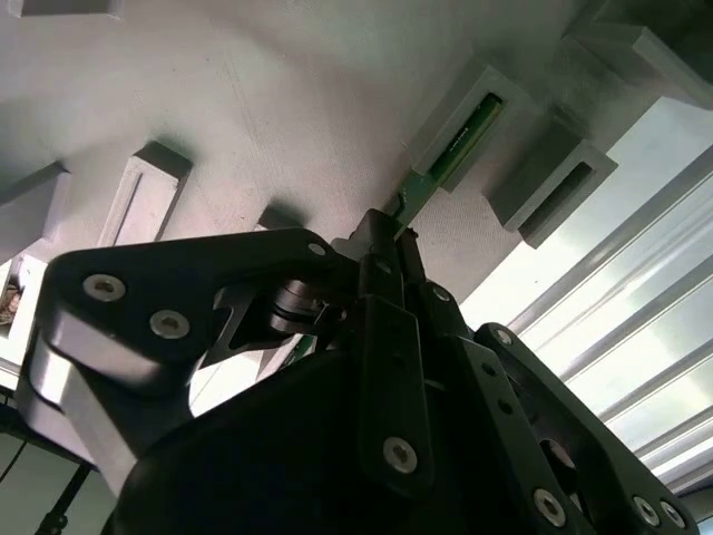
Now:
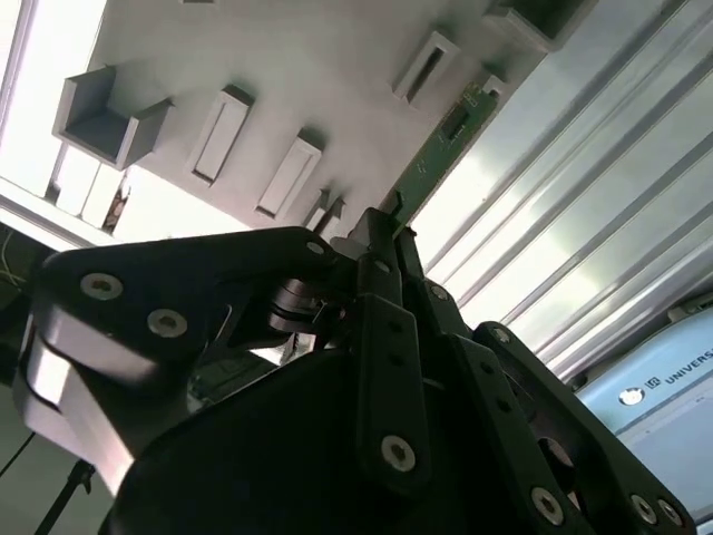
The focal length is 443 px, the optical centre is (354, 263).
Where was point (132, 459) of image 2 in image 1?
on the gripper
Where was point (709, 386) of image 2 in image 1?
out of view
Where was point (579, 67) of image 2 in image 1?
[712, 115]
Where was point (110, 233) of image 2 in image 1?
[6, 335]
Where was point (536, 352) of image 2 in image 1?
hidden
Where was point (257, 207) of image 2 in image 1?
hidden
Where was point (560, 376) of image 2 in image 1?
hidden
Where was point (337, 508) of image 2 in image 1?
on the gripper
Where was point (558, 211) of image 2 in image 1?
[648, 315]
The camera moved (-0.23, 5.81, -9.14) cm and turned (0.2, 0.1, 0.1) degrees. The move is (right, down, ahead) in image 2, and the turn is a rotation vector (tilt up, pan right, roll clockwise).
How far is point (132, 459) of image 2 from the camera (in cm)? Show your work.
In image 1: it moves with the camera, so can't triangulate
Depth by eye ≈ 6.3 cm
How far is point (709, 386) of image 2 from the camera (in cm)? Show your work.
In image 1: out of view, so can't triangulate
Depth by eye ≈ 32.0 cm
